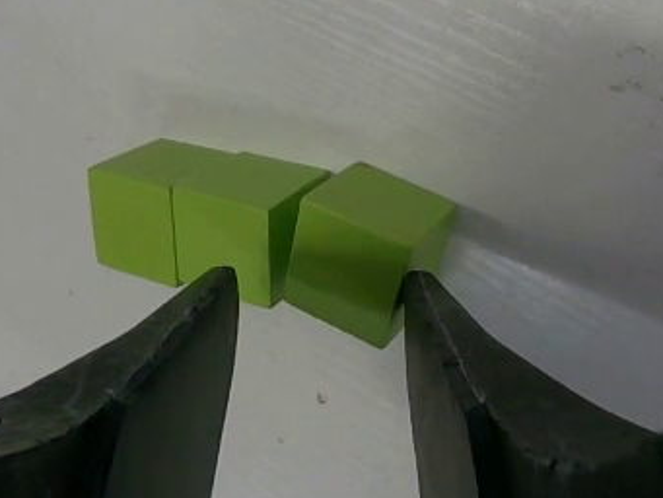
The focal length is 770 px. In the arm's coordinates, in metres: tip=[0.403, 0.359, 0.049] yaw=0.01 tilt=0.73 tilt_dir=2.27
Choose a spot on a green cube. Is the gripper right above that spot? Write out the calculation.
Green cube: pixel (366, 228)
Spot straight below the gripper: (327, 280)
Offset right in the picture ≈ 0.008 m
Offset up in the picture ≈ 0.012 m
Picture right, in the arm's axes = (cos(yaw), sin(yaw)) = (cos(0.01), sin(0.01)) = (1.000, 0.010)
Picture up, in the arm's axes = (-sin(yaw), cos(yaw)) = (-0.010, 1.000)
Move = offset right × picture right + offset up × picture up = 0.008 × (1.000, 0.010) + 0.012 × (-0.010, 1.000) = (0.008, 0.012) m
Target = tip + move = (0.403, 0.359) + (0.008, 0.012) = (0.411, 0.371) m
Length of the move = √(0.008² + 0.012²) = 0.014 m
Lined up (within 0.02 m)? 0.014 < 0.02, so yes
